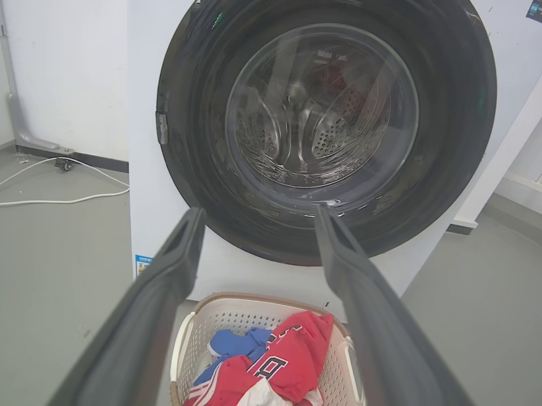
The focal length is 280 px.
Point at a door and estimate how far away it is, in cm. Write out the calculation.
Position in the image: (184, 141)
Opposite edges: (157, 133), (490, 133)
Span in the image = 490 - 157 = 333 px
Real span ≈ 48.9 cm
Distance = focal length * real span / span in the image = 280 * 48.9 / 333 = 41.1 cm
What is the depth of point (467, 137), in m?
0.401
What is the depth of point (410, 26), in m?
0.350
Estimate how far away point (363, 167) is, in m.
0.524
